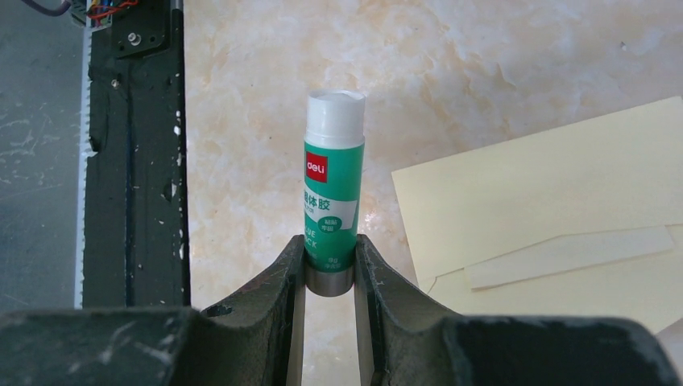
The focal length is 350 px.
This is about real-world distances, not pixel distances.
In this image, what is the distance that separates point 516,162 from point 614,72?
10.3 centimetres

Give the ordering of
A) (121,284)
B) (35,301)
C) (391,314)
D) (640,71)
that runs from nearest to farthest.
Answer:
(391,314)
(640,71)
(121,284)
(35,301)

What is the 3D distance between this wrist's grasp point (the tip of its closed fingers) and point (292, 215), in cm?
17.2

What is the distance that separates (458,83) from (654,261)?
0.196 meters

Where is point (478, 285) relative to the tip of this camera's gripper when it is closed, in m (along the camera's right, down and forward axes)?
(0.109, 0.050, 0.119)

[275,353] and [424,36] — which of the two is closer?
[275,353]

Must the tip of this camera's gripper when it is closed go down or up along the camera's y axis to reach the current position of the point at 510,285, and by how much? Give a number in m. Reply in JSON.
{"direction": "down", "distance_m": 0.048}

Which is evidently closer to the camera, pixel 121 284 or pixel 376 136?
pixel 376 136

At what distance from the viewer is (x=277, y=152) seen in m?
0.330

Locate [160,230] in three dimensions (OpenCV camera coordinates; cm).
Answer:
(-18.0, 3.5, 34.5)

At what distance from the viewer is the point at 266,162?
331 millimetres

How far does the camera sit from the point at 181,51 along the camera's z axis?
37.8 centimetres

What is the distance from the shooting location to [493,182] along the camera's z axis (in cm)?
27.8

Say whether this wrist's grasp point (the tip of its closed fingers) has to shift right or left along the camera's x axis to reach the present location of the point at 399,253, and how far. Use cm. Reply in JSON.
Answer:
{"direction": "right", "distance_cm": 5.2}

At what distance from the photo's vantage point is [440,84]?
303 millimetres

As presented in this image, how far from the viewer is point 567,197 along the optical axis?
26.3 cm

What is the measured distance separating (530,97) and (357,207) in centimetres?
23.7

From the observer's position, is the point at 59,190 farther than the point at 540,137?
Yes

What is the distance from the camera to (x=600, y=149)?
26.4cm

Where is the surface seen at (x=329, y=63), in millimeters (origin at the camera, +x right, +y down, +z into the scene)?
(-12, -127, 332)

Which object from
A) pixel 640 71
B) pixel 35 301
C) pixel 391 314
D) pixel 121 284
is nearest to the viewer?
pixel 391 314

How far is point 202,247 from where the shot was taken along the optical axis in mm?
333

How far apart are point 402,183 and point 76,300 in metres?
0.348

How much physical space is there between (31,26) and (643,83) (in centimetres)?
65.7

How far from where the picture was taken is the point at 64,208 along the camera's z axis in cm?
37.5

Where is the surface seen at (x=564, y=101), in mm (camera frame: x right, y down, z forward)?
(178, -75, 276)

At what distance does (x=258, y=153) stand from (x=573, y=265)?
0.280m
